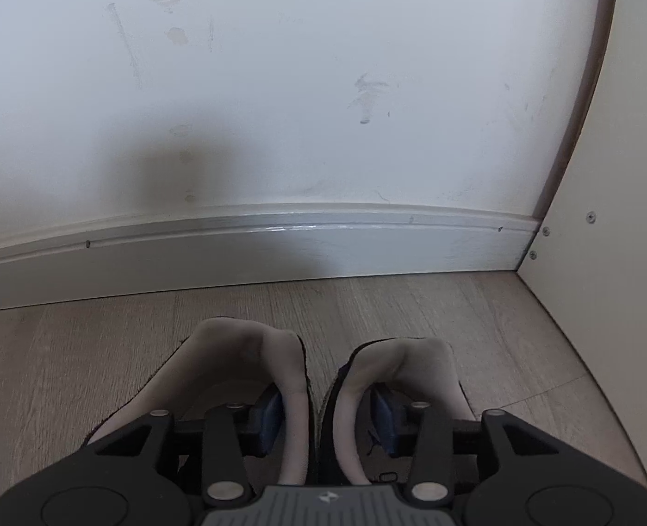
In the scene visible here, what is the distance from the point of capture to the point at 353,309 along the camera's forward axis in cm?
24.1

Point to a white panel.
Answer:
(643, 203)

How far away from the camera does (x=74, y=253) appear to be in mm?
187

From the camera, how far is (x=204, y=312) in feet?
0.736

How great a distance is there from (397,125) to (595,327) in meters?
0.218

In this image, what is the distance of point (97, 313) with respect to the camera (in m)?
0.210

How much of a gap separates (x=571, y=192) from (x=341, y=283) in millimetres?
212

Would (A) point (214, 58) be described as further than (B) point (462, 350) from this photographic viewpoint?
No

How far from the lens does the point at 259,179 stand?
203 mm

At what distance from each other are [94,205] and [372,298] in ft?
0.664

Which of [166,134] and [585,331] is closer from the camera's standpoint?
[166,134]

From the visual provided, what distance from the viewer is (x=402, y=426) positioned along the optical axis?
0.082 m

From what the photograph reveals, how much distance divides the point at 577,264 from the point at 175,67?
0.315 m

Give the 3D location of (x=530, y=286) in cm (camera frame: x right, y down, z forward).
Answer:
(19.6, 1.7, 28.8)

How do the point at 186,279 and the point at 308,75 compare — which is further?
the point at 186,279

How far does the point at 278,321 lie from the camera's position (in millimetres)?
225

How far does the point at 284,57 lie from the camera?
0.528 feet

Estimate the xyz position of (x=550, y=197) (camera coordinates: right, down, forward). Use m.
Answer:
(0.200, -0.065, 0.259)
